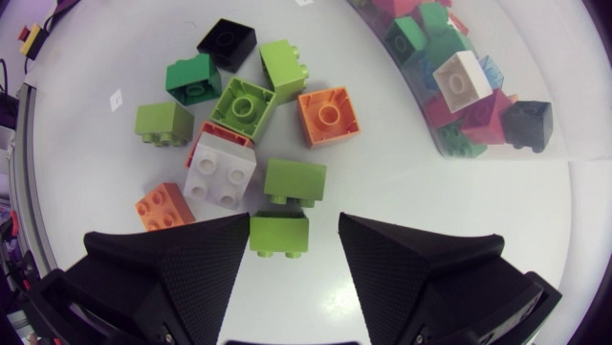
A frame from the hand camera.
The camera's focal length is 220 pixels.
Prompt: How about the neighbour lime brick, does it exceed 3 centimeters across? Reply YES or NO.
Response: NO

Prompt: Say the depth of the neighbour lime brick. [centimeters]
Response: 11.4 centimeters

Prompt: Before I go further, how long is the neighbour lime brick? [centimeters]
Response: 3.1 centimeters

